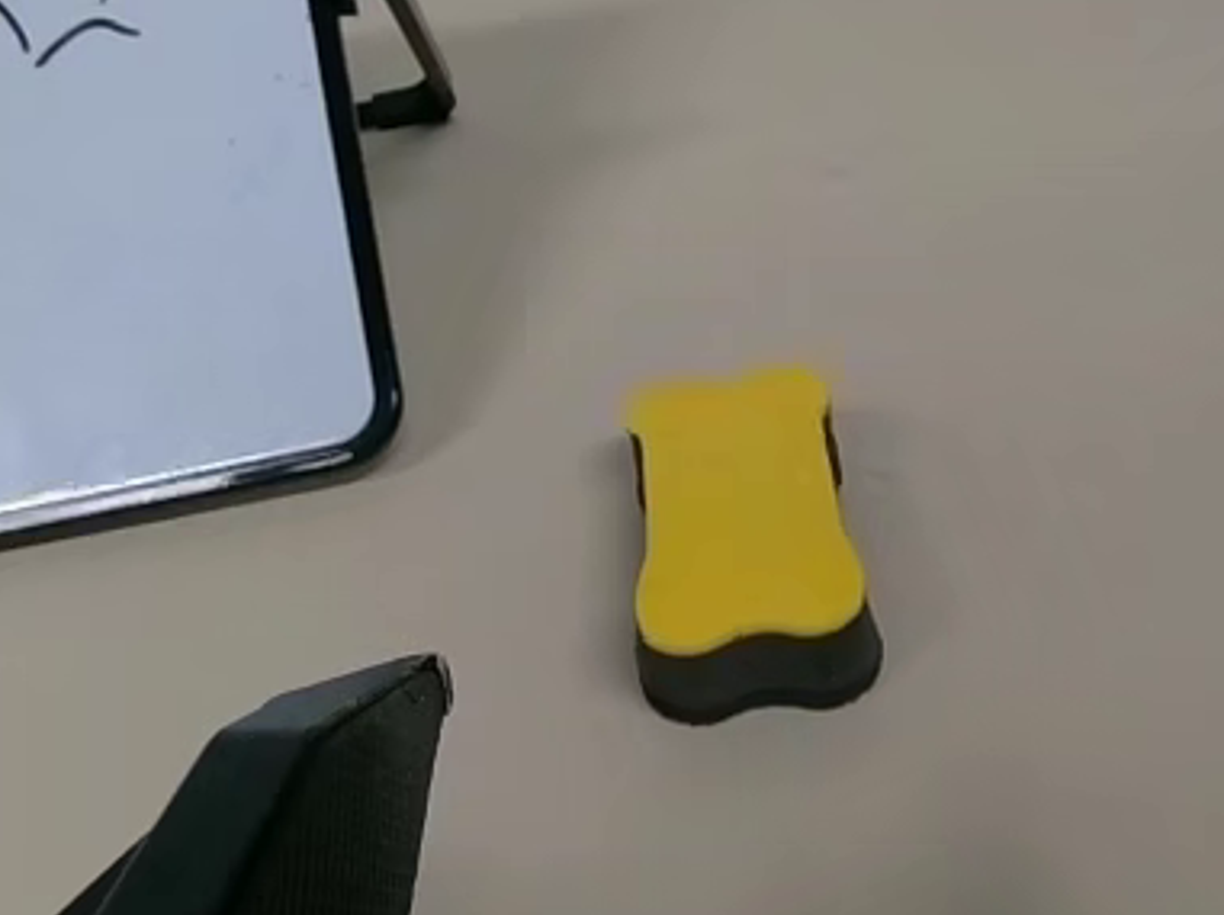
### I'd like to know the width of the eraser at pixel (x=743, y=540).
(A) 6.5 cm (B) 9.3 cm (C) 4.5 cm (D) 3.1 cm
D

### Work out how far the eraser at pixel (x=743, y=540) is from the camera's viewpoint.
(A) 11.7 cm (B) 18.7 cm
B

